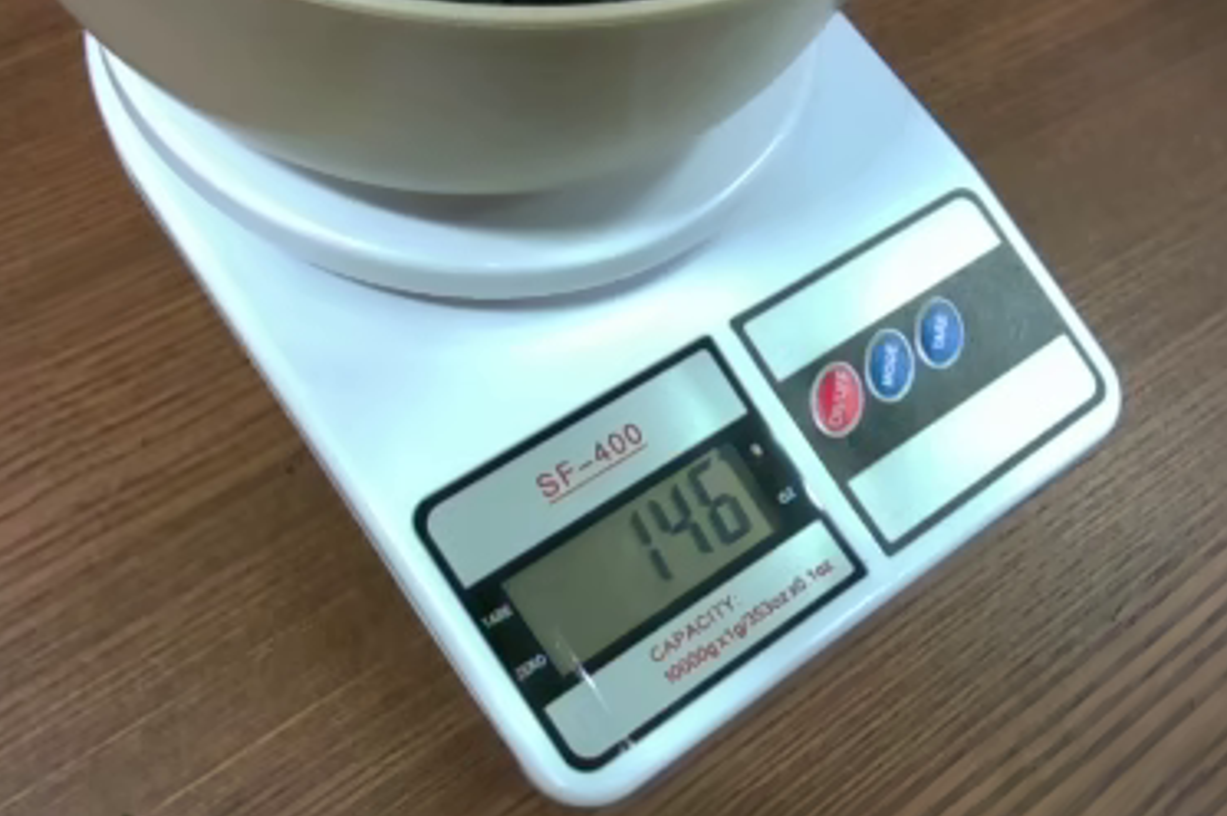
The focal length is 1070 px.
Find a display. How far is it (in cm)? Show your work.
Pixel: (662, 537)
Edge pixels: (530, 631), (751, 482)
Size in the image = sqrt((751 - 530)^2 + (631 - 482)^2) = 267 px
Physical size: about 5.1 cm
Depth = focal length * physical size / size in the image = 1070 * 5.1 / 267 = 20.4 cm
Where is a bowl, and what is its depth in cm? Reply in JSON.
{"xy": [416, 93], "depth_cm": 13.7}
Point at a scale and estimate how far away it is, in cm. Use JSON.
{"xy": [679, 389], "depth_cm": 20.5}
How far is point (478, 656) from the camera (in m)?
0.184
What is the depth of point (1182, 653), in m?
0.235
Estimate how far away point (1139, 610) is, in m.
0.236
